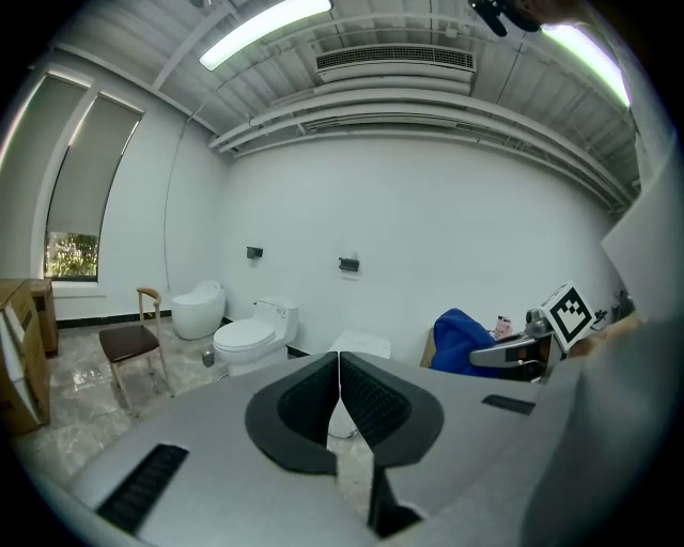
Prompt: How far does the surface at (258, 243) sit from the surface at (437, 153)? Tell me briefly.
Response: Measured in 3D, the distance from the surface at (437, 153) to the surface at (258, 243) is 215.7 centimeters.

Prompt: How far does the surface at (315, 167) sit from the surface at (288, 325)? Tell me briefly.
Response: Measured in 3D, the distance from the surface at (288, 325) to the surface at (315, 167) is 163.6 centimeters.

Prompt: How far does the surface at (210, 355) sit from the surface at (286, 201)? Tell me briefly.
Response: Measured in 3D, the distance from the surface at (286, 201) to the surface at (210, 355) is 159.2 centimeters.

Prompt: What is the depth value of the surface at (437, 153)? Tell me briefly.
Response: From where the picture was taken, the surface at (437, 153) is about 122.0 centimeters away.

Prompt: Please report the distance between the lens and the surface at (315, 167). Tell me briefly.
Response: The estimated depth of the surface at (315, 167) from the camera is 155.7 centimeters.

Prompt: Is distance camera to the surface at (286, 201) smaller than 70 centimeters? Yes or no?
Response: no

